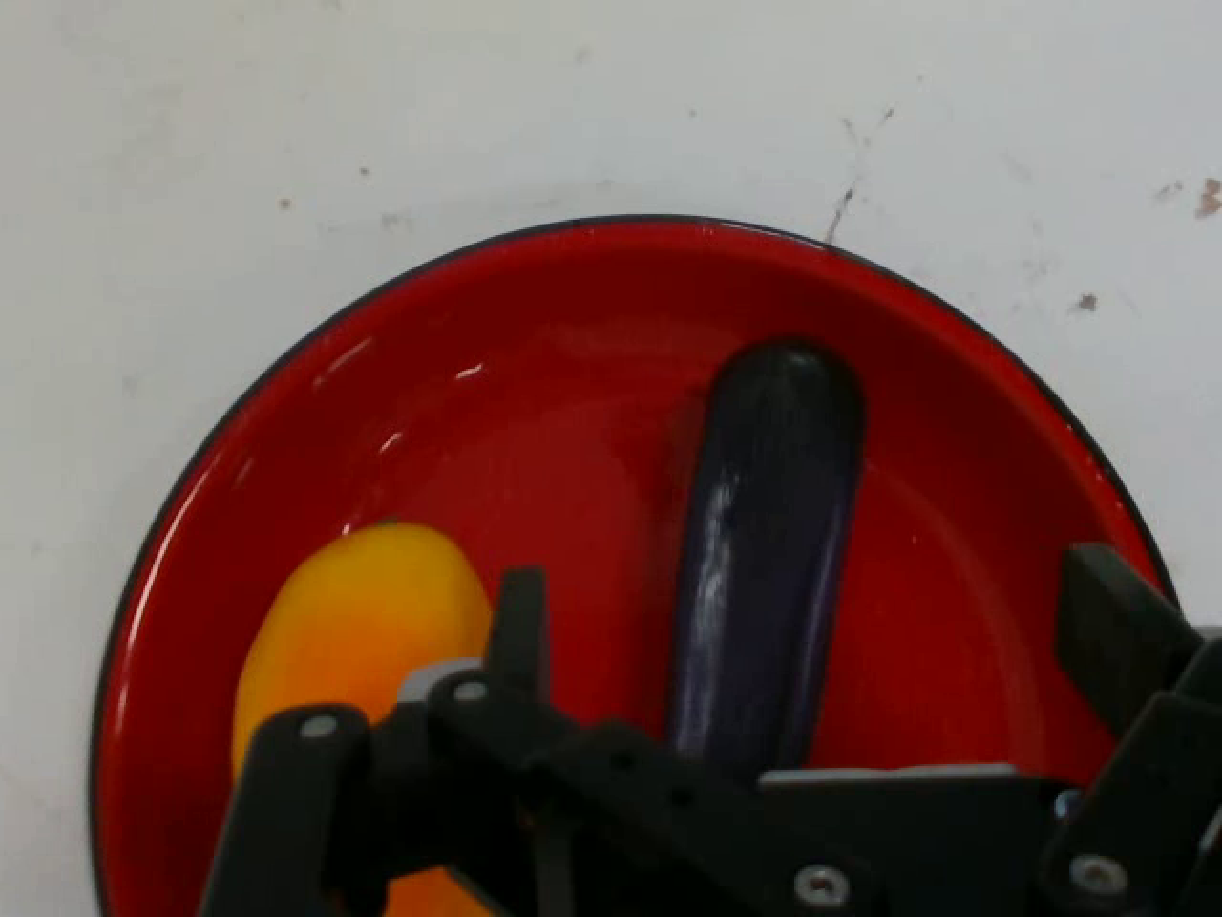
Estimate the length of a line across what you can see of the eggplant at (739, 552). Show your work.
True size ≈ 3.5 cm
Endpoints: (684, 543), (840, 570)
Size in pixels = sqrt((840 - 684)^2 + (570 - 543)^2) = 158 px
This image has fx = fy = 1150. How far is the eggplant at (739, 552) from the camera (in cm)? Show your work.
Depth = focal length * true size / size in pixels = 1150 * 3.5 / 158 = 25.5 cm
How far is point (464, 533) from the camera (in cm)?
29.5
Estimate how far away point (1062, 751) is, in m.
0.259
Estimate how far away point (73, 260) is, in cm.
33.7
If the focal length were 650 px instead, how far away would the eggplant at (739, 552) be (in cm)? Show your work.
Depth = focal length * true size / size in pixels = 650 * 3.5 / 158 = 14.4 cm
